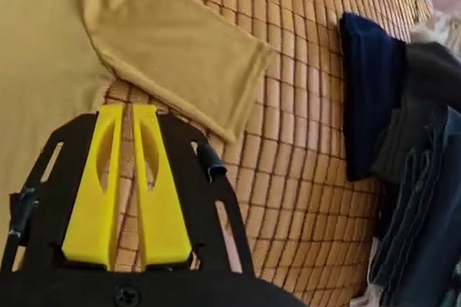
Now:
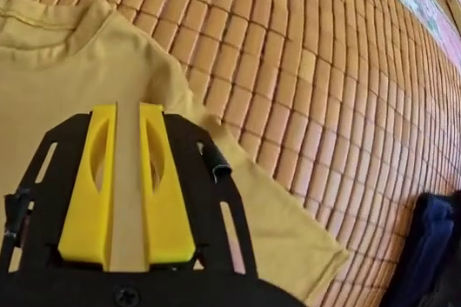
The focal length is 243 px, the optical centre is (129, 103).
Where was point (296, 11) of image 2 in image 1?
out of view
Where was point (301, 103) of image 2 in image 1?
out of view
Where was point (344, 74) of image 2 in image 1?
out of view
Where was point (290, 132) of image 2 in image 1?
out of view
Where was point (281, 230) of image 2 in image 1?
[189, 22]
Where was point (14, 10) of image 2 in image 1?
out of view
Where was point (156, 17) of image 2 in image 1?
out of view
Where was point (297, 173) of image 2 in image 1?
out of view
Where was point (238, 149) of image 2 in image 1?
out of view
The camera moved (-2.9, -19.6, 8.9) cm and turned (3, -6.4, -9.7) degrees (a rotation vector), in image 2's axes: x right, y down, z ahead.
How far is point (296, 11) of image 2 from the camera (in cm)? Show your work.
Match in image 1: out of view, so can't triangulate
Depth ~ 24.5 cm
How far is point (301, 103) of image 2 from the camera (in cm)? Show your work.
Match in image 1: out of view, so can't triangulate
Depth ~ 22.1 cm
